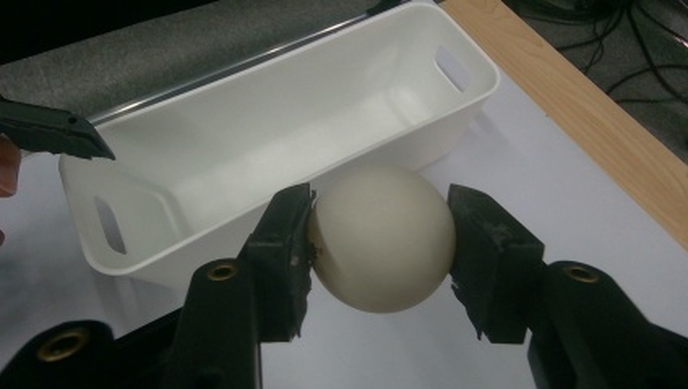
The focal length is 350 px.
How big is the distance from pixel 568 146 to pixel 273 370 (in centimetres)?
32.5

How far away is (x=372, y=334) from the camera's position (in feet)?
0.85

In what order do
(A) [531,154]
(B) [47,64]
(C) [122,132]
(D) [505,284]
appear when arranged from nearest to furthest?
(D) [505,284]
(C) [122,132]
(A) [531,154]
(B) [47,64]

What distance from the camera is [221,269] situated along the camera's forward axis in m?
0.07

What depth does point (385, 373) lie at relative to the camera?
0.25 metres

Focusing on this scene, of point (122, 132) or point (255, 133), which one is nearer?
point (122, 132)

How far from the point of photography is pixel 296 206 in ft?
0.29

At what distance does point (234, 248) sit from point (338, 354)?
4.20 inches

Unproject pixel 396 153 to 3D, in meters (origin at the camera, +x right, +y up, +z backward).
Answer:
(0.036, 0.028, -0.242)

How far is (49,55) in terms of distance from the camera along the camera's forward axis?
1172 mm

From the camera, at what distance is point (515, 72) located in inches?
15.58

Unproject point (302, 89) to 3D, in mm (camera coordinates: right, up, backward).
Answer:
(-32, 82, -278)

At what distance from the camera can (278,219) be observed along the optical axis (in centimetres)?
8.3

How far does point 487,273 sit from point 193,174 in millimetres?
270

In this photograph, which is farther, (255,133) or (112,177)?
(255,133)

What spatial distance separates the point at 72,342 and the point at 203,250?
6.10 inches

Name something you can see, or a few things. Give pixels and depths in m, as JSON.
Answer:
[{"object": "cream ball", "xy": [382, 239], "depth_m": 0.081}]

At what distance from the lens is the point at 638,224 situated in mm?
302
